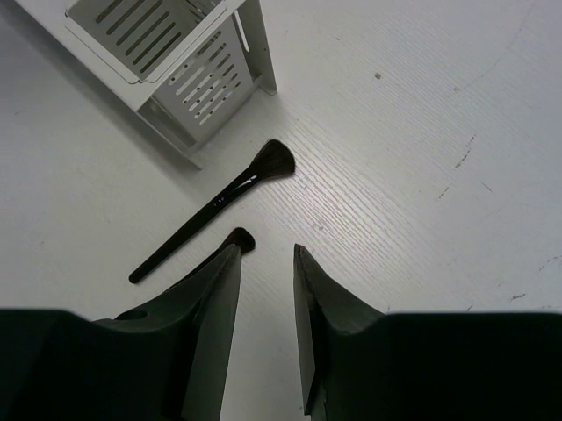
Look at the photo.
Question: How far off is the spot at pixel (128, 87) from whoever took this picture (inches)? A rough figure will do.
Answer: 8 inches

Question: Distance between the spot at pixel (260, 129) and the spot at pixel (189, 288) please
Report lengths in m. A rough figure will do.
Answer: 0.26 metres

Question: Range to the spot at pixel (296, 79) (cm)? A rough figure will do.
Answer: 34 centimetres

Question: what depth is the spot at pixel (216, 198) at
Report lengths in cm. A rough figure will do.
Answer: 32 centimetres

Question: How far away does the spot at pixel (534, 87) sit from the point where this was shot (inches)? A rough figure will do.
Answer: 12 inches

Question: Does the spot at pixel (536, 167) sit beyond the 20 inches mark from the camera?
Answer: no

